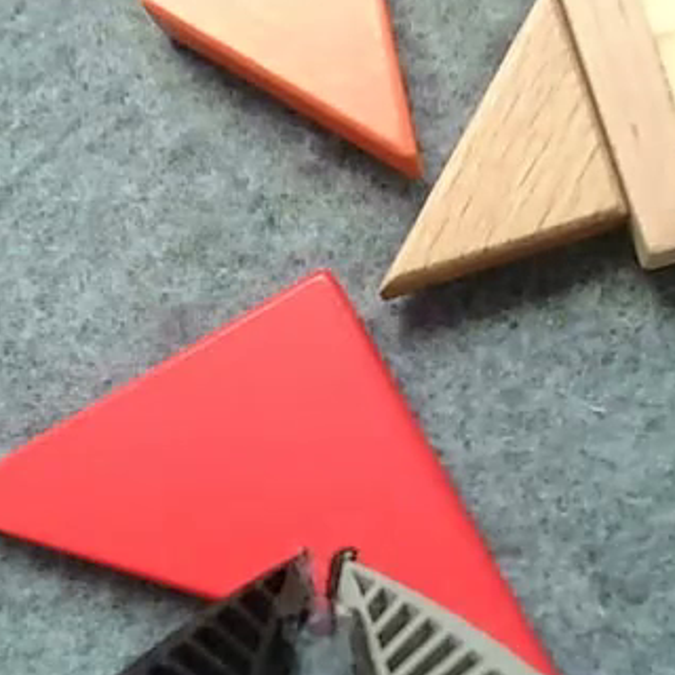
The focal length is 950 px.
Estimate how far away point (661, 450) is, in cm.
13.0
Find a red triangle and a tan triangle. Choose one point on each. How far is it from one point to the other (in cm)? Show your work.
Red triangle: pixel (268, 446), depth ≈ 13.1 cm
Tan triangle: pixel (526, 186), depth ≈ 12.7 cm
Offset in the image plane ≈ 4.9 cm
Depth offset = 13.1 - 12.7 = 0.4 cm
Straight-line distance = sqrt(offset in the image plane^2 + depth offset^2) = sqrt(4.9^2 + 0.4^2) = 4.9 cm
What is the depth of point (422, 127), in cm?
13.9
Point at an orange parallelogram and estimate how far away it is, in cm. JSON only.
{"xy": [287, 13], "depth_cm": 13.3}
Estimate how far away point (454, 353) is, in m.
0.136
